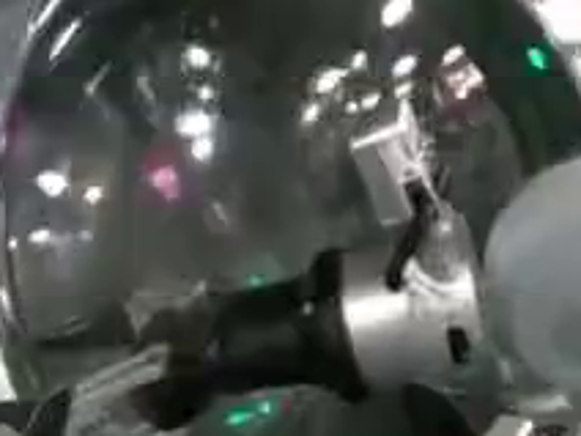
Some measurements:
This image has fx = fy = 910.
[request] How far does the camera sit from the surface at 480,204 (mm)?
[reply] That's 651 millimetres.
[request] Which one is more in the foreground, the surface at 379,4 or the surface at 428,283?
[reply] Looks like the surface at 428,283.
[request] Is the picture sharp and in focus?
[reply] No, it's blurry
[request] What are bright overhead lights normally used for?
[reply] Lighting up a room
[request] I want the one farther from the camera, the surface at 502,360 or the point at 204,94.
[reply] Probably the point at 204,94.
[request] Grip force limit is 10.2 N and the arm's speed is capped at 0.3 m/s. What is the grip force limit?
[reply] 10.2 N
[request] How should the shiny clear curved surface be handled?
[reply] Gently, to avoid scratching it
[request] how far apart the surface at 379,4 and the point at 204,94
Use mm.
[reply] Close to 146 millimetres.
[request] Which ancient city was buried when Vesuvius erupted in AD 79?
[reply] Pompeii was buried by the eruption of Vesuvius.
